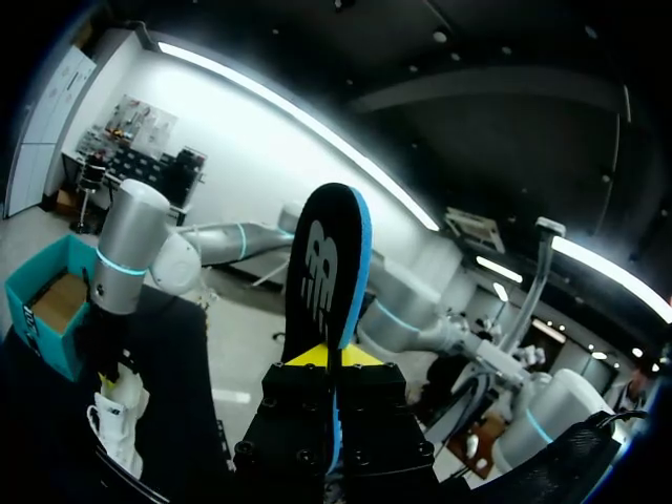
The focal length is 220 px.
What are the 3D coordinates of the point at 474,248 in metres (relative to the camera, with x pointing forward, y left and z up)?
(4.609, -3.297, 0.226)

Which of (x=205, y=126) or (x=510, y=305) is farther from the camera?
(x=510, y=305)

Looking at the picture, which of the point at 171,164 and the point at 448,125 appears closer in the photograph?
the point at 171,164

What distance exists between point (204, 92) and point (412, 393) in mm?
3819

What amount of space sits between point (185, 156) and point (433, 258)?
16.678ft

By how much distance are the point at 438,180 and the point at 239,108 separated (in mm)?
3712

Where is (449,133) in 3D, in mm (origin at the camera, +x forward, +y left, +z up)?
(2476, -1591, 1744)

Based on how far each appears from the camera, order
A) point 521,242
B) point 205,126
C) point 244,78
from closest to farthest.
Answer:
point 244,78 → point 205,126 → point 521,242

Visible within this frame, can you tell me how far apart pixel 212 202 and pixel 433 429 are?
3162mm

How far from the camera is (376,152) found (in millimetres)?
3205

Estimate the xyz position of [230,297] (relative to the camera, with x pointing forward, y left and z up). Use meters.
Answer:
(2.531, 1.334, -0.501)

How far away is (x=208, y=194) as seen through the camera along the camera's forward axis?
8.254ft

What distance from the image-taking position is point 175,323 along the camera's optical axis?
0.630m

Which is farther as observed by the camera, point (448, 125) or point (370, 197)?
point (370, 197)

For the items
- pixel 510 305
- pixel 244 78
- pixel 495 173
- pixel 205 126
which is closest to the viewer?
pixel 244 78

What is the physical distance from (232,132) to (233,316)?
2.322 meters

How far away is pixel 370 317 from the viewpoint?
1.448ft

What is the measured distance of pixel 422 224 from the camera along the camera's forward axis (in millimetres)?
4678

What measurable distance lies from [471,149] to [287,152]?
2.659 metres

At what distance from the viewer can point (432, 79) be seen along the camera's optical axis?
1.360 metres

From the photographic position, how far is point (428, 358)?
3958 millimetres

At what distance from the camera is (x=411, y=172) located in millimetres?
3608

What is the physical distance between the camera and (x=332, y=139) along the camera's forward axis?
2.772 m
